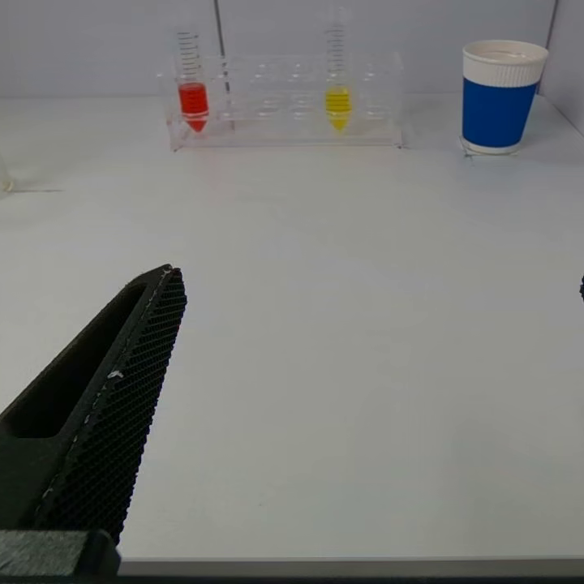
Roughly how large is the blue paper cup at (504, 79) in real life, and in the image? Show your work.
Actual span ~ 11.1 cm
Edges: (503, 153), (505, 40)
Apparent span = sqrt((505 - 503)**2 + (153 - 40)**2) = 113 px
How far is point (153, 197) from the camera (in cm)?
45.4
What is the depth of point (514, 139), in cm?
50.8
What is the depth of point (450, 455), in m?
0.247
